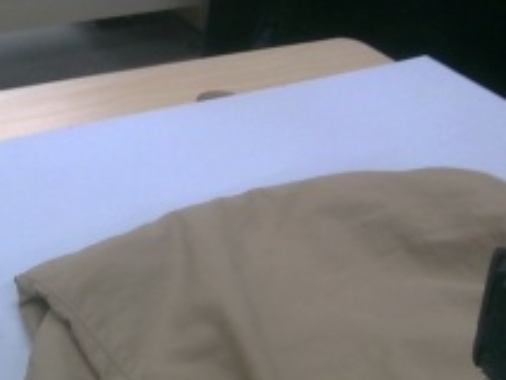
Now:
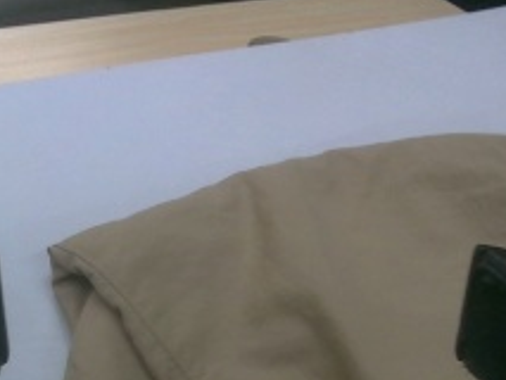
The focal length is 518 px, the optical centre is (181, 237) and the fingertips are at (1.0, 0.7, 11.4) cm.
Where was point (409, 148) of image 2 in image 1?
[315, 185]
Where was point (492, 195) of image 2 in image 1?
[378, 221]
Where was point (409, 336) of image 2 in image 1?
[299, 333]
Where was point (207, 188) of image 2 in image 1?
[146, 225]
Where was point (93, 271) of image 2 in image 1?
[48, 293]
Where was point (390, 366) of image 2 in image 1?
[279, 356]
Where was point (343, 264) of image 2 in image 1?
[252, 281]
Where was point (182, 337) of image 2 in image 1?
[118, 341]
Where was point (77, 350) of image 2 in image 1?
[35, 353]
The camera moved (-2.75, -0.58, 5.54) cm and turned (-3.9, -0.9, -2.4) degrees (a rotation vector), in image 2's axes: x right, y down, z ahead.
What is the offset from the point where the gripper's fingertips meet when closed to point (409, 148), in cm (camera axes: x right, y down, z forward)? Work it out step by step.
Match in image 1: (315, 185)
Lens distortion: small
Without the rotation = (315, 185) rotated by (3.9, 0.9, 2.4) degrees = (328, 155)
Disparity in x = 328 - 409 = -81 px
Pixels from centre = 328 - 181 = 147 px
Depth = (focal length * move right - pixels from centre * move ahead) / disparity = (518 * (-2.75) - 147 * 5.54) / (-81) = (-1424.5 - 814.38) / (-81) = -2238.88 / (-81) = 27.6 cm
Right of the camera = (x - centre x) * depth / focal length = (409 - 181) * 27.6 / 518 = 12.1 cm
Down from the camera = (y - centre y) * depth / focal length = (148 - 237) * 27.6 / 518 = -4.7 cm
From the fingertips = (right, down, depth) - fingertips = (12.1, -4.7, 27.6) - (1.0, 0.7, 11.4) = (11.1, -5.4, 16.2) cm
Would closing now pinch that exact spot? no
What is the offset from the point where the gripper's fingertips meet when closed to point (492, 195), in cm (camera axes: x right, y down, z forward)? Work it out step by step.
Match in image 1: (378, 221)
Lens distortion: small
Without the rotation = (378, 221) rotated by (3.9, 0.9, 2.4) degrees = (389, 194)
Disparity in x = 389 - 492 = -103 px
Pixels from centre = 389 - 181 = 208 px
Depth = (focal length * move right - pixels from centre * move ahead) / disparity = (518 * (-2.75) - 208 * 5.54) / (-103) = (-1424.5 - 1152.32) / (-103) = -2576.82 / (-103) = 25.0 cm
Right of the camera ≈ 15.2 cm
Down from the camera ≈ -2.1 cm
From the fingertips = (right, down, depth) - fingertips = (15.2, -2.1, 25.0) - (1.0, 0.7, 11.4) = (14.2, -2.8, 13.6) cm
Would closing now pinch that exact spot? no
